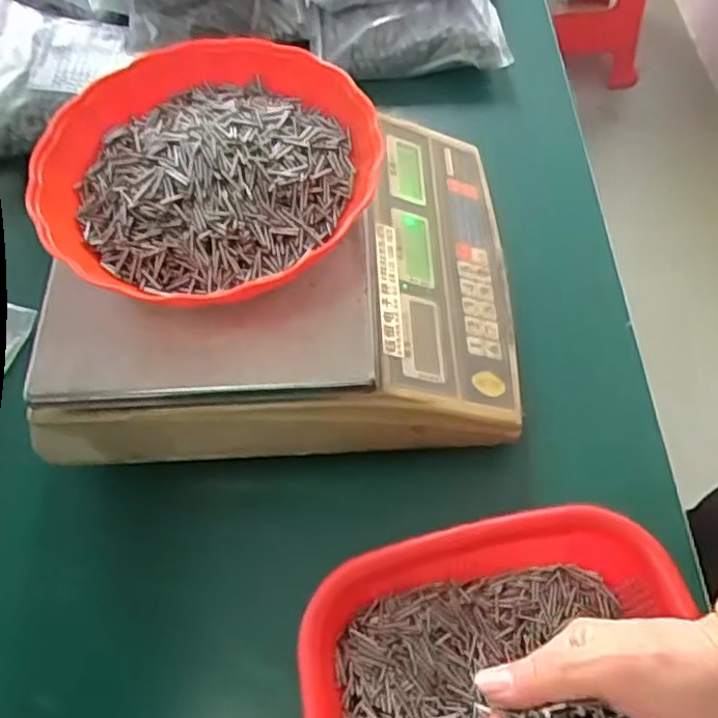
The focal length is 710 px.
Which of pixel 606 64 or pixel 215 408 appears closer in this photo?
pixel 215 408

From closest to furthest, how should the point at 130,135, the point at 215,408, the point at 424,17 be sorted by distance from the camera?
the point at 215,408, the point at 130,135, the point at 424,17

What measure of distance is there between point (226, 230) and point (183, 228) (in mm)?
26

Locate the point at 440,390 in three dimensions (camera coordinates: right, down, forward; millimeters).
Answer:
(51, 20, 442)

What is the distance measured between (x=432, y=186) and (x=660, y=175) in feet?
4.374

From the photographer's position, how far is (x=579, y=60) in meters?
1.564

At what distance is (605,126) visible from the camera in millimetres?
1626

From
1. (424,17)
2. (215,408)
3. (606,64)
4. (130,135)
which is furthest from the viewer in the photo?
(606,64)

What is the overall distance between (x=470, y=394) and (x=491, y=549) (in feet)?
0.320

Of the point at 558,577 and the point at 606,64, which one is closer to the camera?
the point at 558,577

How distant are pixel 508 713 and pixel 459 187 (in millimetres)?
374

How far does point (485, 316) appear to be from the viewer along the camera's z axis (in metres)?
0.492

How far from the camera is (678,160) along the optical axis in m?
1.683

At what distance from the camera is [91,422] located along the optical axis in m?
0.430

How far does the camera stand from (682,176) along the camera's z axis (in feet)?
5.467

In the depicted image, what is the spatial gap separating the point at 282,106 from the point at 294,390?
0.192m

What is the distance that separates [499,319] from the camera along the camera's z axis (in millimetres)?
495

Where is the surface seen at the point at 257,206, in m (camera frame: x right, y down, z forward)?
(-0.062, -0.093, 0.434)

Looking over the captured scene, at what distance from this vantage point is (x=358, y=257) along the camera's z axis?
0.447 metres

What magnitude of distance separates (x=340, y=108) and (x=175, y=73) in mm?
115

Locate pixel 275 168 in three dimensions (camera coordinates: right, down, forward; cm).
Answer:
(-5.1, -11.7, 43.7)

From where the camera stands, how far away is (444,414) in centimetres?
43.8

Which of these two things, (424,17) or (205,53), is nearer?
(205,53)
